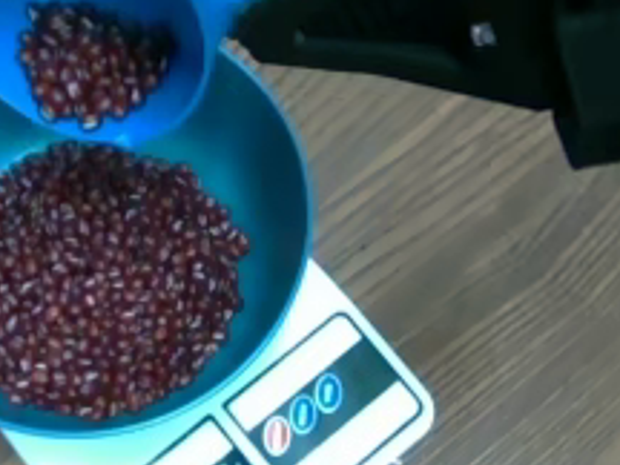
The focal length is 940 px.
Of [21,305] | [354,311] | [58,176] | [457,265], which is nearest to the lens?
[21,305]

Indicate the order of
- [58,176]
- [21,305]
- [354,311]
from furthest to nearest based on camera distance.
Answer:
[354,311] → [58,176] → [21,305]

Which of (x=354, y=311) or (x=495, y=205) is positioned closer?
(x=354, y=311)

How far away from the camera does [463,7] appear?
218 mm

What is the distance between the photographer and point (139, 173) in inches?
15.49

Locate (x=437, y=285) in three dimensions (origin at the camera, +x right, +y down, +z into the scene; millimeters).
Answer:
(56, 25, 446)

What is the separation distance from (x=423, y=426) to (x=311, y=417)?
4.8 centimetres

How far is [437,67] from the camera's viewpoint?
235 mm

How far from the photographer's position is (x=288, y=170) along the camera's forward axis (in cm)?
35.6

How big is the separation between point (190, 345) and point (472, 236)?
15.5 cm

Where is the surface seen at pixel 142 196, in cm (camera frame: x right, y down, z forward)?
(-7.0, -1.5, 38.5)

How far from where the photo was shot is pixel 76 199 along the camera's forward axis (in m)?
0.380

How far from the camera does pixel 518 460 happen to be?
420 millimetres

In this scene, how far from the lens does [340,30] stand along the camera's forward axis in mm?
241

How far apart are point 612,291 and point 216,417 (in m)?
0.192

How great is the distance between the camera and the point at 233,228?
0.393 metres

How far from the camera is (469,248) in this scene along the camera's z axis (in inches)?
17.92

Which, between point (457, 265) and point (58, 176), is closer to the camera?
point (58, 176)

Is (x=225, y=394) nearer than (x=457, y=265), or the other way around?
(x=225, y=394)

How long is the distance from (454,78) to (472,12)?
0.066 feet

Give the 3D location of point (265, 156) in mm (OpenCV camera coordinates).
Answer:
(-19, -29, 371)

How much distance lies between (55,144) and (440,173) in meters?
0.184

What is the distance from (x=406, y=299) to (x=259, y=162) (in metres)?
0.108
